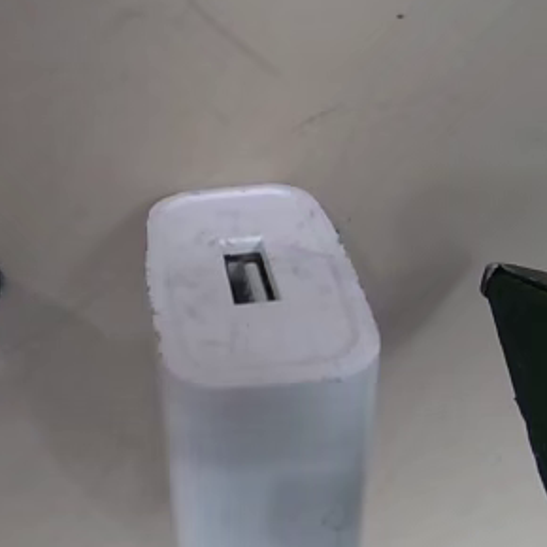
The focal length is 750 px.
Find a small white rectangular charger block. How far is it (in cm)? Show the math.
Pixel: (265, 325)
Edges: (166, 427), (372, 404)
Size in the image = sqrt((372 - 166)^2 + (427 - 404)^2) = 207 px
True size: about 2.2 cm
Distance from the camera = focal length * true size / size in the image = 750 * 2.2 / 207 = 8.0 cm
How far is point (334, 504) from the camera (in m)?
0.085
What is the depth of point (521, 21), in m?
0.092
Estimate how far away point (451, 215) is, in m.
0.104
